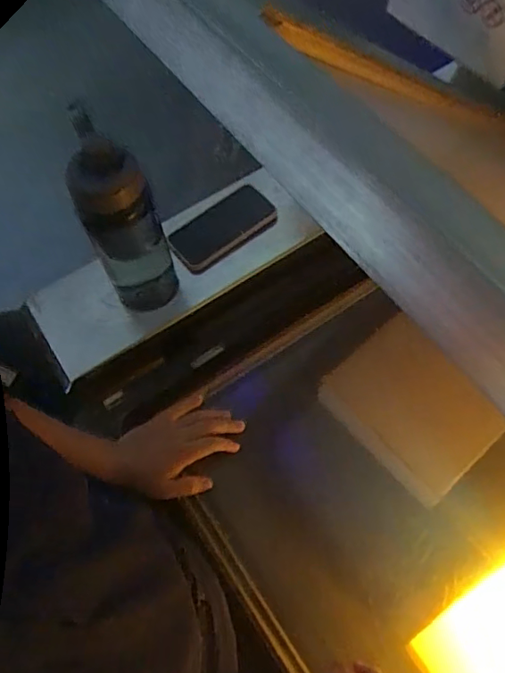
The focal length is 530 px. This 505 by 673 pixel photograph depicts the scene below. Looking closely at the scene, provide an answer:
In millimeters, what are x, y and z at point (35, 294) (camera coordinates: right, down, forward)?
(-306, -60, 753)

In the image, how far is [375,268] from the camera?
18.8cm

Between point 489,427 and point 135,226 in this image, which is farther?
point 489,427

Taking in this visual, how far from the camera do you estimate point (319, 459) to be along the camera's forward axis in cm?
97.1

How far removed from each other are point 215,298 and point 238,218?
12.7 cm

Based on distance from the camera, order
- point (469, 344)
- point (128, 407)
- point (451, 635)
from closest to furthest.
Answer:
1. point (469, 344)
2. point (128, 407)
3. point (451, 635)

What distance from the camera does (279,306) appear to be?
761mm

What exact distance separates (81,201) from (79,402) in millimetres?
287

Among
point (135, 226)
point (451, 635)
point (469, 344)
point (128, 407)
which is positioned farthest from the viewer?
point (451, 635)

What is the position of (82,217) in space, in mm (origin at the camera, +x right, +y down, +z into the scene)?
(-184, -129, 580)

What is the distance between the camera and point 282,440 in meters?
0.983

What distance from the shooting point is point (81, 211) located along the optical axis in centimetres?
57.1

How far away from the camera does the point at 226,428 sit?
673 millimetres

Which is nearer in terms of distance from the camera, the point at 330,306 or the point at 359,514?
the point at 330,306

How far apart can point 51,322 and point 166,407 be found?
0.203 meters

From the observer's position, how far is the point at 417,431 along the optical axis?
34.95 inches

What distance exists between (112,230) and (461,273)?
19.63 inches

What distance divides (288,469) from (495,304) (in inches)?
33.26

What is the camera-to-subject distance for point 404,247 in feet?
0.588

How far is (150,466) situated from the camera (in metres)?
0.628

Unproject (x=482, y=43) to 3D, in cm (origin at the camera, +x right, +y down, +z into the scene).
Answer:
(27.6, -35.3, 64.2)

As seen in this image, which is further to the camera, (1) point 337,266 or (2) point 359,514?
(2) point 359,514

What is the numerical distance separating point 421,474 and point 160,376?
459 millimetres
